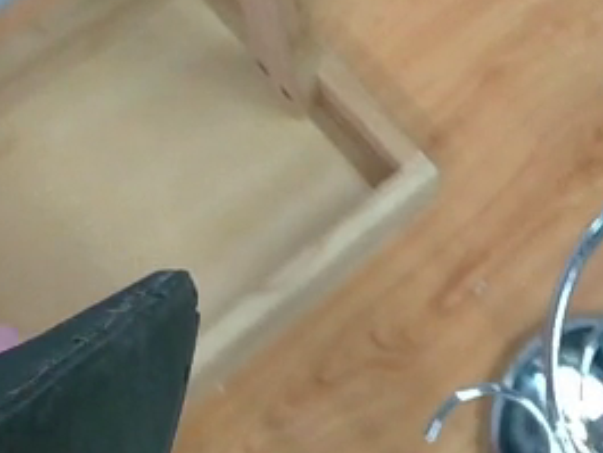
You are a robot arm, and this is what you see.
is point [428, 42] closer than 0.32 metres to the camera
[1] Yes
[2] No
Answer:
2
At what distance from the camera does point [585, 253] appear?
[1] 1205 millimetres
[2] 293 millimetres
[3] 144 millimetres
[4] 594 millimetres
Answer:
2
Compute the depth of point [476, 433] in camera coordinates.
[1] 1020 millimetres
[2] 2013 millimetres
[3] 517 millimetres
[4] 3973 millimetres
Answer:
3
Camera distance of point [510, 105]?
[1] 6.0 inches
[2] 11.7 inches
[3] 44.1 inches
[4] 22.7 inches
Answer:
4
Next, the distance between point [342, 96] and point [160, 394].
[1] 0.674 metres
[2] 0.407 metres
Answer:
2
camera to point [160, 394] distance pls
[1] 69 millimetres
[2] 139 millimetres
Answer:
2
